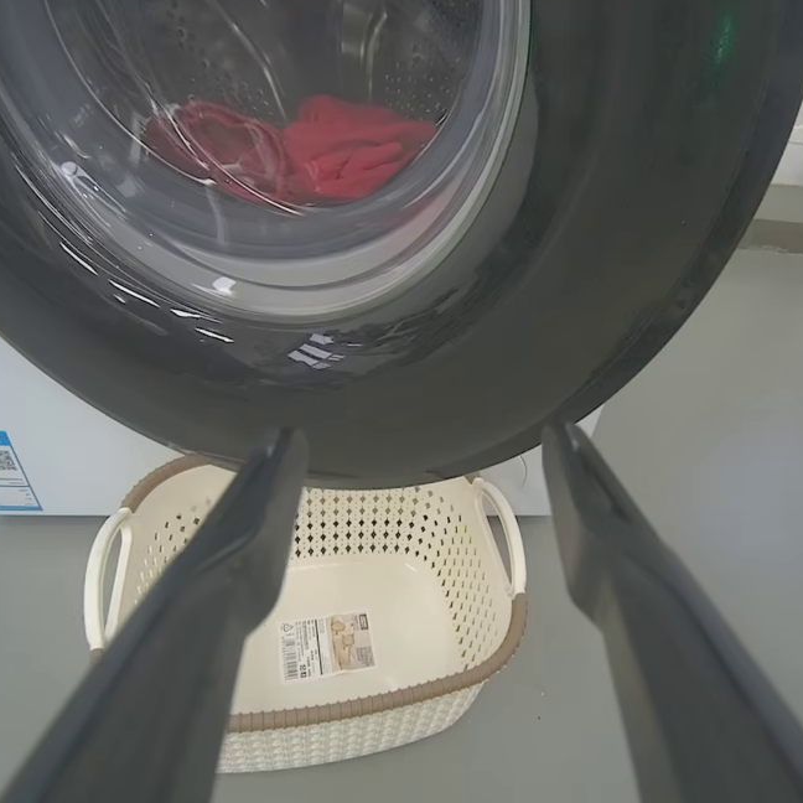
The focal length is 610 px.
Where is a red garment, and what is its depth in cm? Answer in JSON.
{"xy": [353, 141], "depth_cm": 46.3}
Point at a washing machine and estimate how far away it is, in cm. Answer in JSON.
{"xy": [254, 172], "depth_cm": 47.4}
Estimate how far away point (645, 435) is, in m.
0.82
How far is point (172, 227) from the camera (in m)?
0.43
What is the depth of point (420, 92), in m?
0.43
